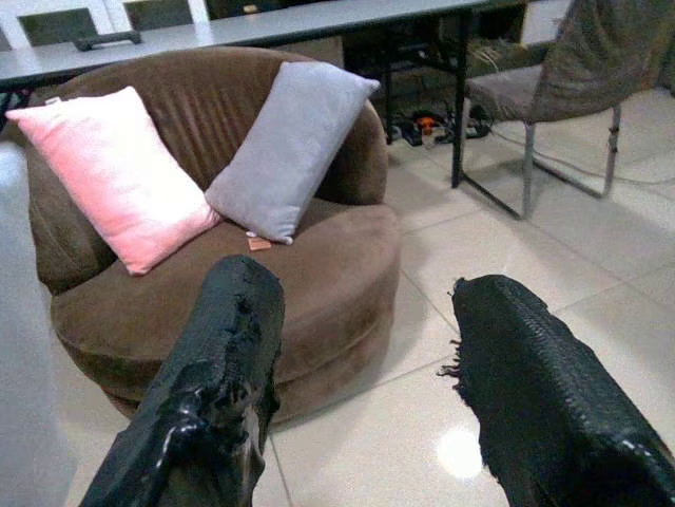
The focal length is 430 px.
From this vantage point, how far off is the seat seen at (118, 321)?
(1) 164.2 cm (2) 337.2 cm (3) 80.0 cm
(3)

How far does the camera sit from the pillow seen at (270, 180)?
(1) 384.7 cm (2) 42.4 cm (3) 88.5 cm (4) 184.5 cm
(3)

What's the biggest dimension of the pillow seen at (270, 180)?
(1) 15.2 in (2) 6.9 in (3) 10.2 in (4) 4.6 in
(1)

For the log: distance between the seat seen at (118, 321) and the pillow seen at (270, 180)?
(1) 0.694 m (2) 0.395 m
(2)

